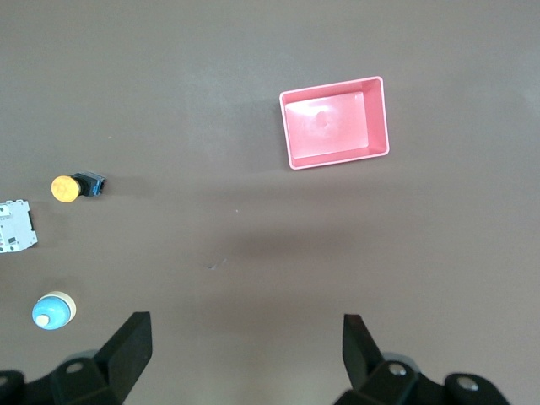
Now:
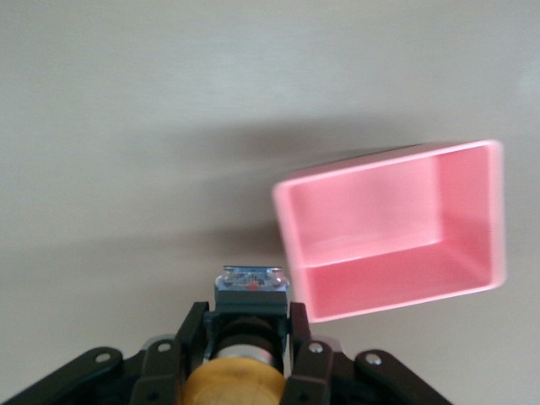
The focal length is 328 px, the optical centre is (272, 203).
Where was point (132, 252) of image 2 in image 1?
[196, 145]
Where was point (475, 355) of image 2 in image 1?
[395, 222]
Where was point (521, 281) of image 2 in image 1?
[419, 174]
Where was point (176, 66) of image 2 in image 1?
[230, 42]
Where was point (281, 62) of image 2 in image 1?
[284, 42]
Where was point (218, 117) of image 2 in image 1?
[250, 70]
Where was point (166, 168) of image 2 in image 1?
[220, 96]
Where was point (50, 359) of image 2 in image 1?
[140, 213]
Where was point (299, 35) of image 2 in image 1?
[294, 28]
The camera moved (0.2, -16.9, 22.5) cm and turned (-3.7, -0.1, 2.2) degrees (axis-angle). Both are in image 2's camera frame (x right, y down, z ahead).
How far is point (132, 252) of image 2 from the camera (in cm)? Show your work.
Match in image 1: (196, 145)
Lens distortion: small
Without the rotation = (196, 145) rotated by (3.7, 0.1, -2.2) degrees = (193, 126)
Disparity in y = 126 - 252 = -126 px
Pixels from centre = 126 - 203 = -77 px
Depth = (focal length × move down - pixels from centre × move ahead) / disparity = (328 × (-16.9) - (-77) × 22.5) / (-126) = (-5543.2 - (-1732.5)) / (-126) = -3810.7 / (-126) = 30.2 cm
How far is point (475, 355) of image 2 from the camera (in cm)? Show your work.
Match in image 1: (395, 222)
Lens distortion: small
Without the rotation = (395, 222) rotated by (3.7, 0.1, -2.2) degrees = (396, 196)
Disparity in y = 196 - 355 = -159 px
Pixels from centre = 196 - 203 = -7 px
Depth = (focal length × move down - pixels from centre × move ahead) / disparity = (328 × (-16.9) - (-7) × 22.5) / (-159) = (-5543.2 - (-157.5)) / (-159) = -5385.7 / (-159) = 33.9 cm
